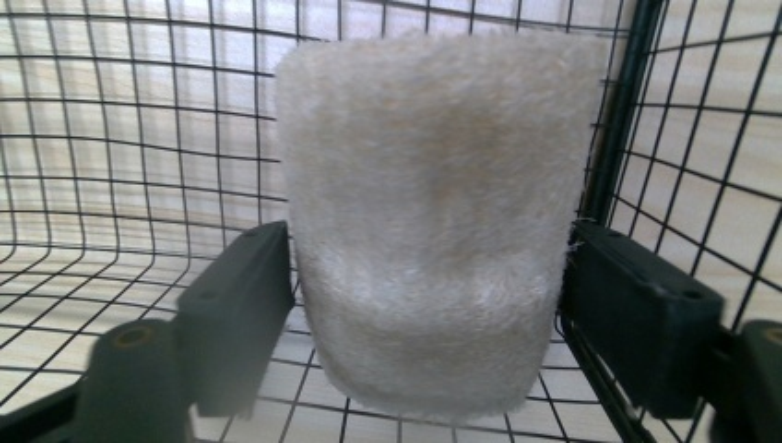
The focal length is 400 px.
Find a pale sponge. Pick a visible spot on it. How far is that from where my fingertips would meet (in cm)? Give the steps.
Where the fingertips would meet: at (422, 244), depth ~ 11.2 cm
Pale sponge: at (432, 126), depth ~ 4.9 cm
Ahead = object depth - fingertip depth = 4.9 - 11.2 = -6.3 cm
Right of the fingertips ~ -0.4 cm
Down from the fingertips ~ -1.8 cm
Total distance = sqrt(ahead**2 + right**2 + down**2) = sqrt((-6.3)**2 + (-0.4)**2 + (-1.8)**2) = 6.6 cm
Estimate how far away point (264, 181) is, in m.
0.134
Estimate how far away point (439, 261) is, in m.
0.058
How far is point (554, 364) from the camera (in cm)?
14.5
